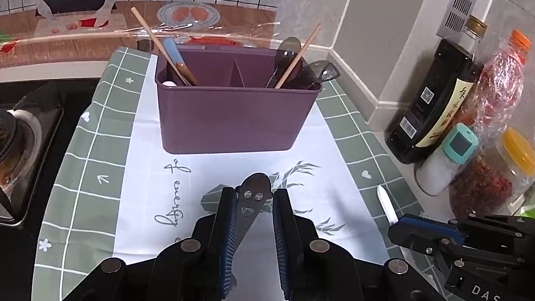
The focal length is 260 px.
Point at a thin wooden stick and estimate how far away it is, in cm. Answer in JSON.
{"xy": [177, 69], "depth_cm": 27.9}
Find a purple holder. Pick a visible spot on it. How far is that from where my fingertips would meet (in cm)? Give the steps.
Where the fingertips would meet: at (253, 194), depth ≈ 13.1 cm
Purple holder: at (229, 113), depth ≈ 29.4 cm
Forward = object depth - fingertip depth = 29.4 - 13.1 = 16.3 cm
Right of the fingertips ≈ -2.7 cm
Down from the fingertips ≈ -4.9 cm
Distance = sqrt(forward^2 + right^2 + down^2) = sqrt(16.3^2 + (-2.7)^2 + (-4.9)^2) = 17.2 cm
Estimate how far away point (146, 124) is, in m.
0.343
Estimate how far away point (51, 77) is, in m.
0.375
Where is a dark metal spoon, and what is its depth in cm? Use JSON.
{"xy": [319, 71], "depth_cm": 31.3}
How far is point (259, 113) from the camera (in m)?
0.303
